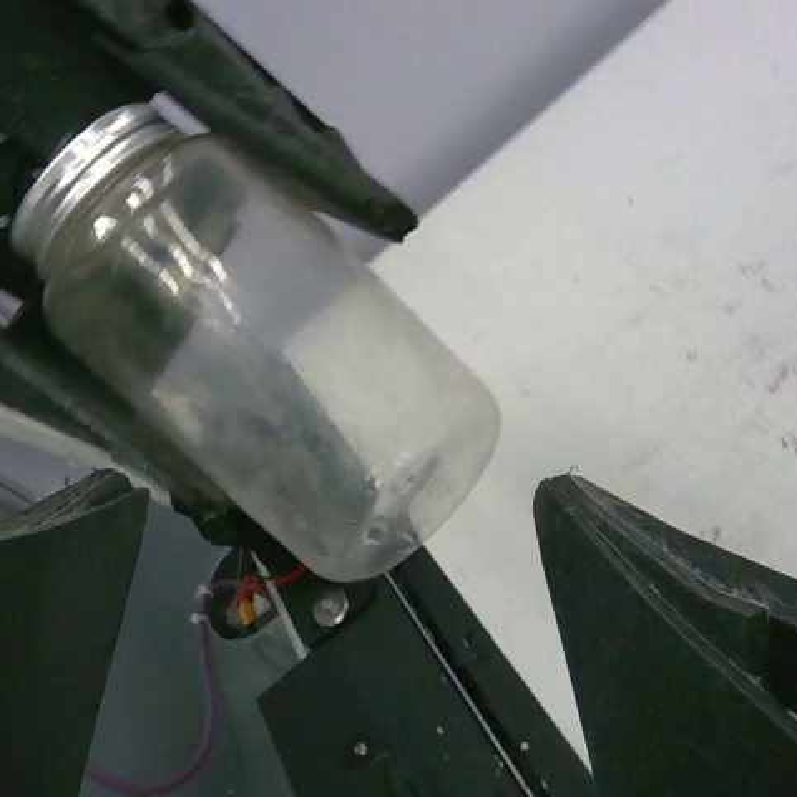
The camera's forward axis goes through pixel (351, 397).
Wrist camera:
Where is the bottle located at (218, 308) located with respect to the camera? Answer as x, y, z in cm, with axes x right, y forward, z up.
[-3.0, 16.4, 2.0]
